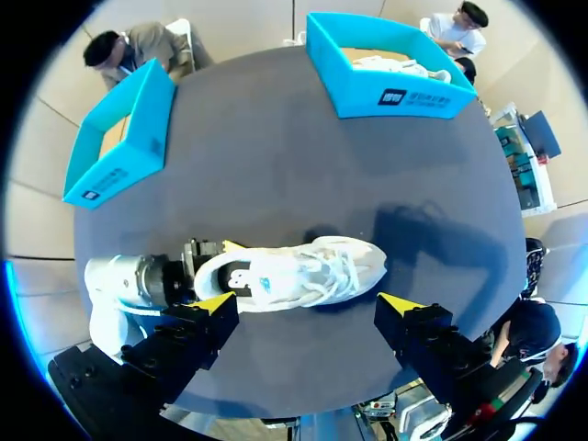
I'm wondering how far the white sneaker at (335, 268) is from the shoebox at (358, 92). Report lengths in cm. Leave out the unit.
30.6
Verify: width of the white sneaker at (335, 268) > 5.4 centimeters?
Yep
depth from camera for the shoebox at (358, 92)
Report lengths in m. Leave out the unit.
0.282
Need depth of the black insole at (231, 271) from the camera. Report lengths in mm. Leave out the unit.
283
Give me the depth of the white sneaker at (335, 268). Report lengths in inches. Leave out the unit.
9.8
